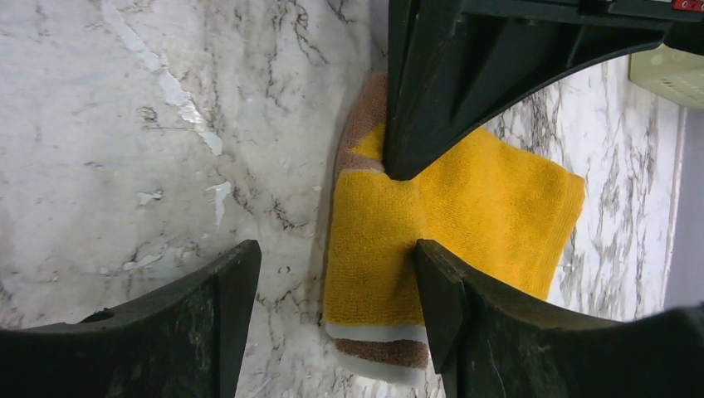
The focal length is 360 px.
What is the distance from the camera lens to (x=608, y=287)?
0.351m

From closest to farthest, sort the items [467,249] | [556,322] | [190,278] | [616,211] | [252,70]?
1. [556,322]
2. [190,278]
3. [252,70]
4. [467,249]
5. [616,211]

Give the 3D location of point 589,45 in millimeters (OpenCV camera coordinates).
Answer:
(92, -61, 139)

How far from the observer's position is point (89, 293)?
0.124 metres

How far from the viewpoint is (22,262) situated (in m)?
0.114

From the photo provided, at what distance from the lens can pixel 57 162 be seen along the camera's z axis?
117 mm

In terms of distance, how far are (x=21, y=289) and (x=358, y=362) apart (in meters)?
0.122

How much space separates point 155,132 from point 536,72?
0.151m

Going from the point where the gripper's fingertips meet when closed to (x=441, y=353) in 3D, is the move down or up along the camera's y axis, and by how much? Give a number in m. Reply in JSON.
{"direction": "down", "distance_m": 0.029}

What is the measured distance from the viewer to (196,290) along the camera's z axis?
89 mm

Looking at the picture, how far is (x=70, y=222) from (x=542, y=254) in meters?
0.253

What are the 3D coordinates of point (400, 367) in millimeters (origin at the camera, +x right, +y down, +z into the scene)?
(19, 69, 148)

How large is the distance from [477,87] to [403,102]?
0.099 feet

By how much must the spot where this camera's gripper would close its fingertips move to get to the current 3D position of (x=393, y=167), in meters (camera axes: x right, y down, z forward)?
(0.024, -0.033, 0.013)

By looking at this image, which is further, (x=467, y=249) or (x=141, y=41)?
(x=467, y=249)

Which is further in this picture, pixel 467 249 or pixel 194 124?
pixel 467 249

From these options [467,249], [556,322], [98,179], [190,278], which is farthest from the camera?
[467,249]

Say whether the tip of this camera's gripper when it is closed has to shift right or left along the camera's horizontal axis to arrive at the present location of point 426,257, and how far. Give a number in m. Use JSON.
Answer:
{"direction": "right", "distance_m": 0.033}

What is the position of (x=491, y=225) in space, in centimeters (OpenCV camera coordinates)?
(8.1, 1.4, 21.2)

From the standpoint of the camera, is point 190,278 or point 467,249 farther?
point 467,249

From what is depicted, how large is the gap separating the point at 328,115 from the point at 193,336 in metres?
0.116

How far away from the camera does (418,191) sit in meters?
0.174

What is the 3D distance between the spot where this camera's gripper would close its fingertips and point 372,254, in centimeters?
1.5

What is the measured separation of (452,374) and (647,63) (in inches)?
15.34

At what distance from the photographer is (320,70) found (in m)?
0.168

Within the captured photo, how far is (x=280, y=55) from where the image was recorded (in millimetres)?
157

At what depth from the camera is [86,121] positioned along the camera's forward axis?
121mm
